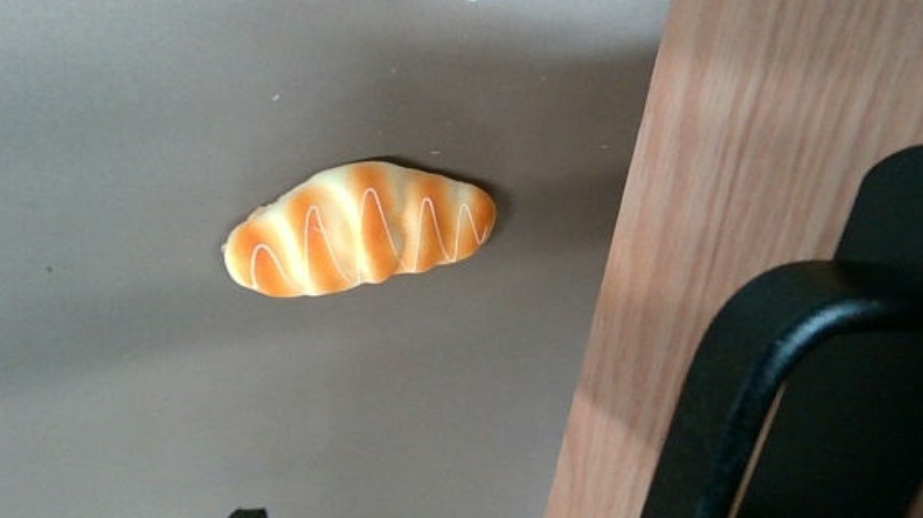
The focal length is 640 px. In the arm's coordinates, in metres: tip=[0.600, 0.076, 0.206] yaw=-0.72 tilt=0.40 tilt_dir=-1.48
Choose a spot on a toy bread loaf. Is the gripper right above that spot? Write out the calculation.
Toy bread loaf: at (359, 228)
Spot straight below the gripper: (371, 249)
Offset right in the image ~ -0.005 m
Offset up in the image ~ 0.012 m
Image right, in the arm's axes = (cos(yaw), sin(yaw)) = (cos(-0.72), sin(-0.72)) = (0.752, -0.659)
Image up, in the arm's axes = (-sin(yaw), cos(yaw)) = (0.659, 0.752)
Move = offset right * image right + offset up * image up = -0.005 * (0.752, -0.659) + 0.012 * (0.659, 0.752) = (0.004, 0.012) m
New position = tip + move = (0.600, 0.076) + (0.004, 0.012) = (0.604, 0.088) m
Length of the move = sqrt(0.004**2 + 0.012**2) = 0.013 m
Lined up (within 0.02 m)? 0.013 < 0.02, so yes
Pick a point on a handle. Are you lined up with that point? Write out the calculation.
Handle: at (743, 372)
Spot straight below the gripper: (371, 249)
Offset right in the image ~ 0.035 m
Offset up in the image ~ 0.061 m, after correcting for the viewing angle (in raw pixels, the point is below the landing spot)
Image right, in the arm's axes = (cos(yaw), sin(yaw)) = (cos(-0.72), sin(-0.72)) = (0.752, -0.659)
Image up, in the arm's axes = (-sin(yaw), cos(yaw)) = (0.659, 0.752)
Move = offset right * image right + offset up * image up = 0.035 * (0.752, -0.659) + 0.061 * (0.659, 0.752) = (0.067, 0.023) m
New position = tip + move = (0.600, 0.076) + (0.067, 0.023) = (0.667, 0.099) m
Length of the move = sqrt(0.067**2 + 0.023**2) = 0.071 m
Lined up (within 0.02 m)? 0.071 >= 0.02, so no
